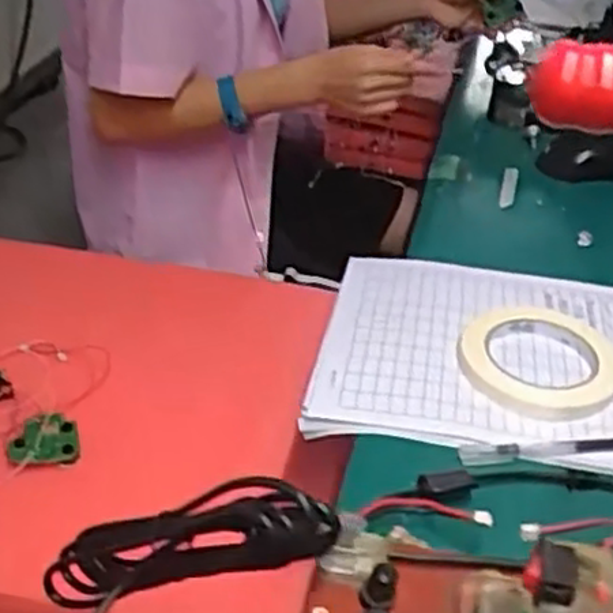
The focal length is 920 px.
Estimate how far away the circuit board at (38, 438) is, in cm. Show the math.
Edges: (6, 444), (80, 444)
Real size ≈ 6.0 cm
Apparent size = 80 - 6 = 74 px
Distance from the camera = focal length × real size / apparent size = 920 × 6.0 / 74 = 74.6 cm
